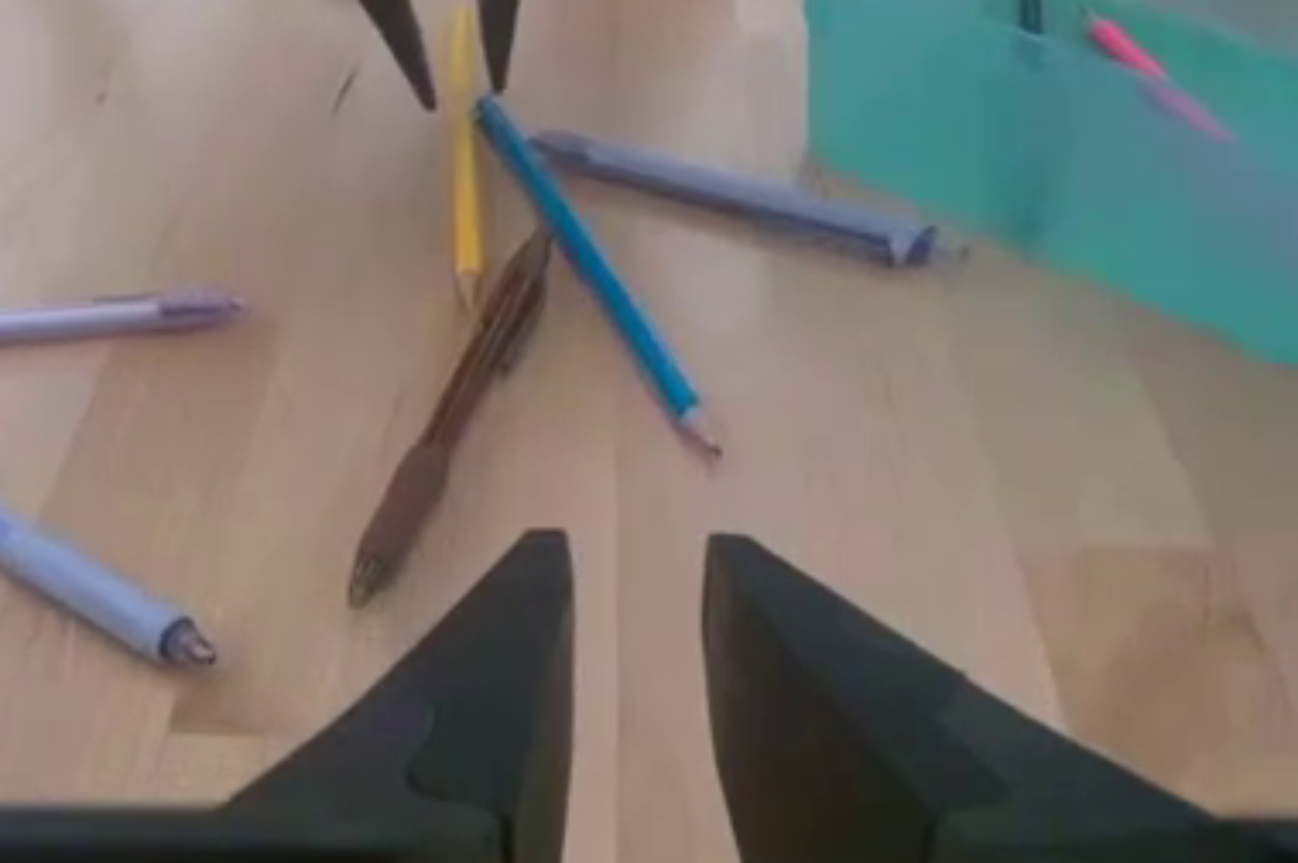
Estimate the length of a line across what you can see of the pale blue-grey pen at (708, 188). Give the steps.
Physical size ~ 13.4 cm
Endpoints: (532, 138), (934, 253)
Size in the image = sqrt((934 - 532)**2 + (253 - 138)**2) = 418 px
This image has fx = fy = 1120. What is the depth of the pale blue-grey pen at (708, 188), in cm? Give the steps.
Depth = focal length * physical size / size in the image = 1120 * 13.4 / 418 = 35.9 cm
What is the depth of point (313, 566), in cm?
26.2
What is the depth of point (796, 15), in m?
0.440
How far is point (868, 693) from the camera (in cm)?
7.5
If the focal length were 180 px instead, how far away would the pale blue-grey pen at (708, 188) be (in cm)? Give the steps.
Depth = focal length * physical size / size in the image = 180 * 13.4 / 418 = 5.8 cm
